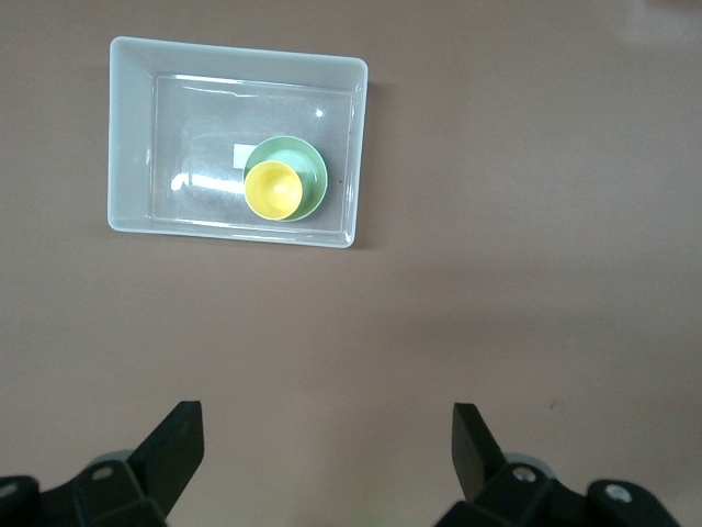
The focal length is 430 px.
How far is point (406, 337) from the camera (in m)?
0.680
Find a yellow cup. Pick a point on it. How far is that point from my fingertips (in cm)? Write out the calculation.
Where the fingertips would meet: at (327, 429), depth ≈ 16.4 cm
Yellow cup: at (271, 183), depth ≈ 58.0 cm
Ahead = object depth − fingertip depth = 58.0 − 16.4 = 41.6 cm
Right of the fingertips ≈ -10.3 cm
Down from the fingertips ≈ -17.7 cm
Total distance = √(ahead² + right² + down²) = √(41.6² + (-10.3)² + (-17.7)²) = 46.4 cm
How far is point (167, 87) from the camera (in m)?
0.620
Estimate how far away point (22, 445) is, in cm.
67.5
